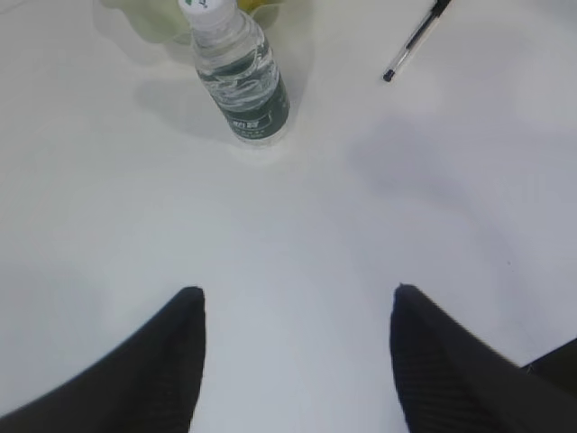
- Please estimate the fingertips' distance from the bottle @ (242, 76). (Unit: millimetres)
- 230 millimetres
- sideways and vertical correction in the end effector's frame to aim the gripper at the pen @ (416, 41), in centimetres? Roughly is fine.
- Right by 12 centimetres / up by 6 centimetres
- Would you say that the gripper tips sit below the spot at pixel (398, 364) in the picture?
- No
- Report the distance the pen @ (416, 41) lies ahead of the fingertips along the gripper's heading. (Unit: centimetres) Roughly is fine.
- 36 centimetres
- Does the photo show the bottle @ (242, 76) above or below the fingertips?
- Above
